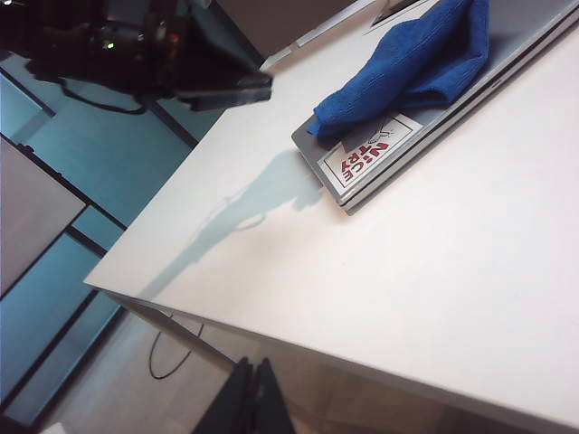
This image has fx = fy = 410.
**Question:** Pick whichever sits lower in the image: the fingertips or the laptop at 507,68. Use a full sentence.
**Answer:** In the image, the fingertips appear lower than the laptop at 507,68.

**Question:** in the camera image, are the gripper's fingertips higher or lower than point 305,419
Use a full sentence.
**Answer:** The gripper's fingertips are higher in the camera image.

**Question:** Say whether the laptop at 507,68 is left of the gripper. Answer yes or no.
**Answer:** No

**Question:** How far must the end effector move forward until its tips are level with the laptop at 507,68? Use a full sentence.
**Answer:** The fingertips would come level with the laptop at 507,68 after a forward move of 0.285 meters.

